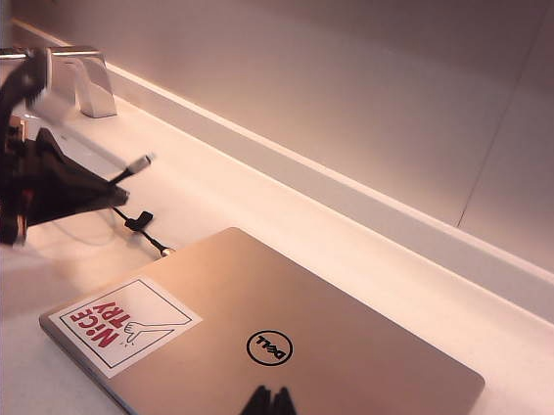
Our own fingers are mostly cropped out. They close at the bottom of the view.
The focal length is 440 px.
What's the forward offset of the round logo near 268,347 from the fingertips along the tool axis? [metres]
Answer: 0.213 m
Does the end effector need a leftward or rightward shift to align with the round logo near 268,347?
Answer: Left
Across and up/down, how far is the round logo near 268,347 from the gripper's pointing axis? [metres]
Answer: Left: 0.036 m, then down: 0.203 m
